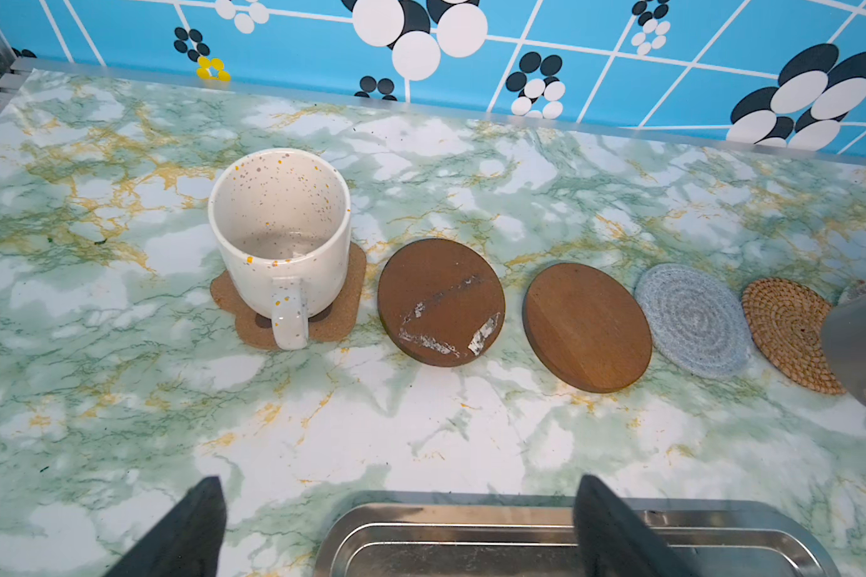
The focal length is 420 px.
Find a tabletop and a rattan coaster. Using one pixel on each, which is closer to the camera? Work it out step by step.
Tabletop: at (97, 427), depth ≈ 28.3 cm
Rattan coaster: at (787, 330), depth ≈ 38.6 cm
Compare the depths: 28.3 < 38.6
Closer to the camera: tabletop
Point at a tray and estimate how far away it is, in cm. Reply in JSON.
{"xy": [421, 514], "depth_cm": 27.2}
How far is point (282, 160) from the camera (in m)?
0.297
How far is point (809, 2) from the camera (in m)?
0.437
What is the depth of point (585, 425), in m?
0.324
